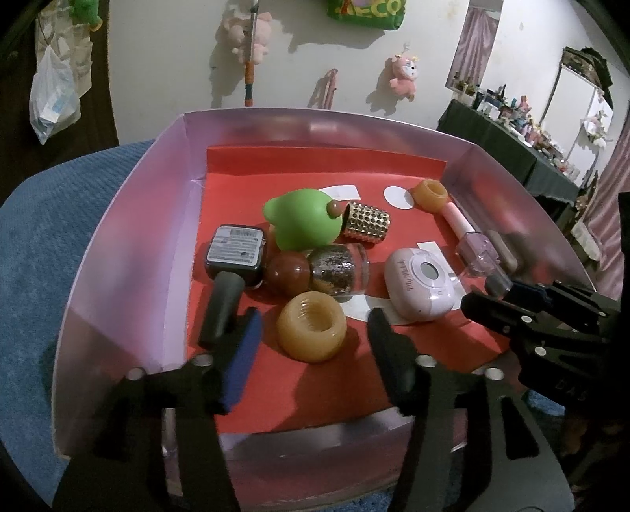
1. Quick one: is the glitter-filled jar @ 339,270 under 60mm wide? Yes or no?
yes
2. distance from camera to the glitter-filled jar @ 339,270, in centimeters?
I'd estimate 13cm.
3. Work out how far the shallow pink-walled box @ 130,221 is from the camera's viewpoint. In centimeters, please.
It's about 9cm away.
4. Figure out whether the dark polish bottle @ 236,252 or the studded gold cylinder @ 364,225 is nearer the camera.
That's the dark polish bottle.
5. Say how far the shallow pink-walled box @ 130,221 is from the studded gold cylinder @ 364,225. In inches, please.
Around 6in, point to point.
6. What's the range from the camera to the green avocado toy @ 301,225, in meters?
Approximately 0.13m.
